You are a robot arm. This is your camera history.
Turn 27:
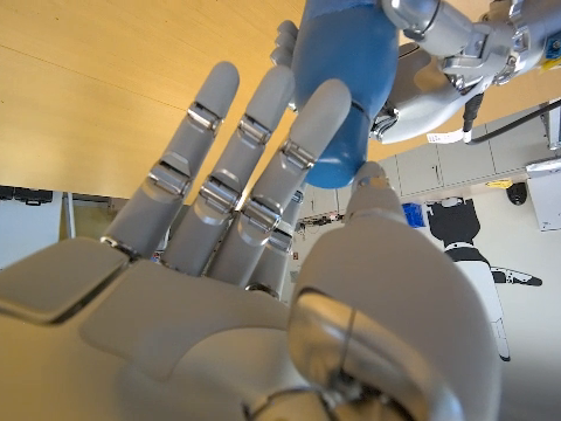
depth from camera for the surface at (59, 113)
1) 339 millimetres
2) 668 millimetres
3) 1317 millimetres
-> 2
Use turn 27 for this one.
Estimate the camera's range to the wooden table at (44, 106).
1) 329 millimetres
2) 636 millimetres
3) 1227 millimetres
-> 2
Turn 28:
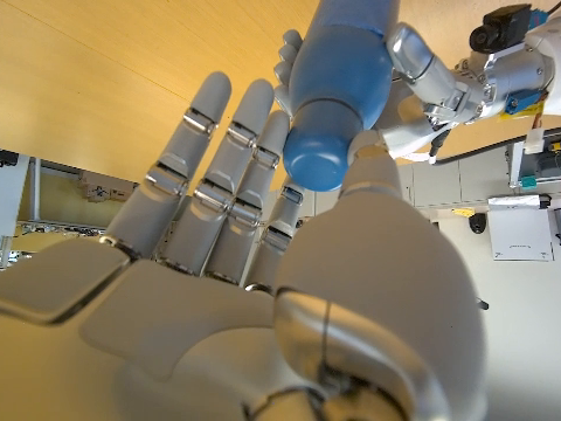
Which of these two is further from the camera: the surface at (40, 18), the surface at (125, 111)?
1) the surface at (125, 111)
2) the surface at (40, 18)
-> 1
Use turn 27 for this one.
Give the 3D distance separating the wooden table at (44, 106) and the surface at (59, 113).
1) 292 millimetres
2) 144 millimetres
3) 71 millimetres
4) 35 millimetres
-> 4
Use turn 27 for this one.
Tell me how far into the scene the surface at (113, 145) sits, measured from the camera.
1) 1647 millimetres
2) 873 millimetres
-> 2
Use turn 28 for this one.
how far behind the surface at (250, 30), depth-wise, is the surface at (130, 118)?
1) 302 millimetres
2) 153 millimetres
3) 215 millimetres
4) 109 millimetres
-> 1
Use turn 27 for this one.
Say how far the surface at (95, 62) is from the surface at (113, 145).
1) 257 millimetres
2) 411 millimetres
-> 2
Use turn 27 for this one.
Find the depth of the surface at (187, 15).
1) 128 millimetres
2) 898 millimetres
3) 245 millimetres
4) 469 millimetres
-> 4
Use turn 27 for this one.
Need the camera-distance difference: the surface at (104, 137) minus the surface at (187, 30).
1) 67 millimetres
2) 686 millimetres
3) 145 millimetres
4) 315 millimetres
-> 4
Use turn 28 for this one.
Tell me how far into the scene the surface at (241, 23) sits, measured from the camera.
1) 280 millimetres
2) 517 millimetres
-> 2
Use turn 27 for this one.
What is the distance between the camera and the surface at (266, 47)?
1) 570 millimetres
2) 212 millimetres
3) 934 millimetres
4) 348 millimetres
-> 1
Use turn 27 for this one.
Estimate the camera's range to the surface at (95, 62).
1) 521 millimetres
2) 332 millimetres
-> 1
